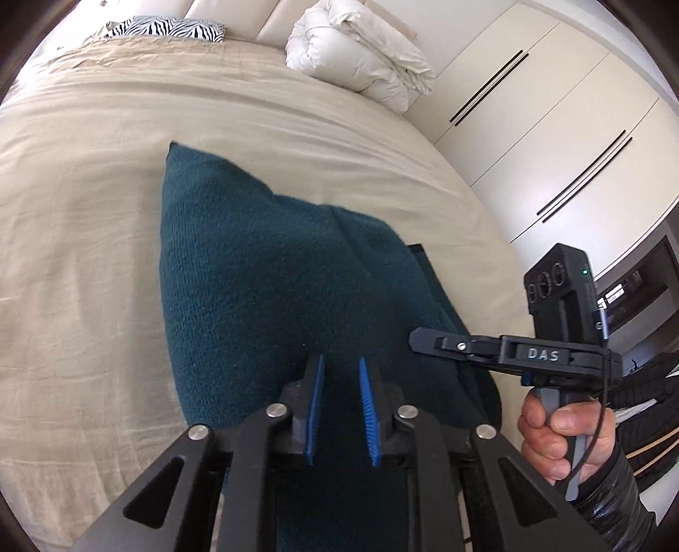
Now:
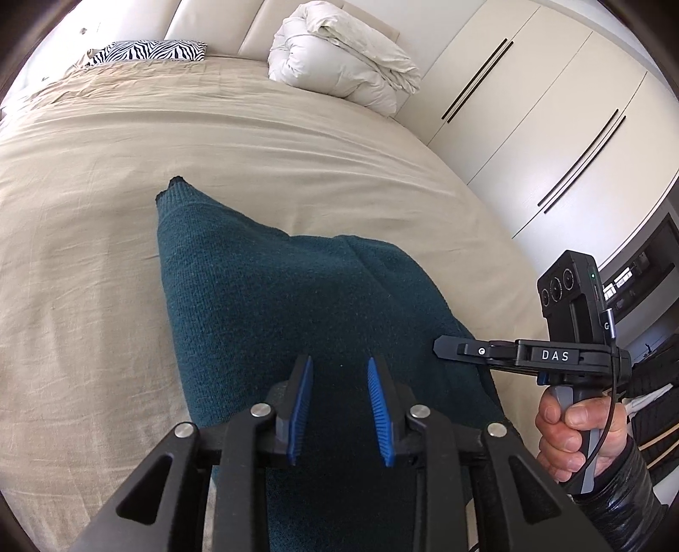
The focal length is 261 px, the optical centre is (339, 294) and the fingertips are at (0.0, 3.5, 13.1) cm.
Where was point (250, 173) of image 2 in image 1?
[276, 153]
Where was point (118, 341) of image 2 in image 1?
[151, 295]
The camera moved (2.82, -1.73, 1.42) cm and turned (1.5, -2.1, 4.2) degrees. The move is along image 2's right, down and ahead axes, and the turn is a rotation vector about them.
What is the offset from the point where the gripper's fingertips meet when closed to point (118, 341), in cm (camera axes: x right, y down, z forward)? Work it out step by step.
In image 1: (151, 295)
Lens distortion: too large to triangulate
Estimated depth: about 11.9 cm
Right of the camera: about -14.1 cm
Down from the camera: about 3.0 cm
Offset = (right, down, depth) - fingertips = (-14.1, 3.0, 11.9) - (0.0, 3.5, 13.1) = (-14.1, -0.5, -1.2) cm
If I closed now, would that point be between the fingertips? no
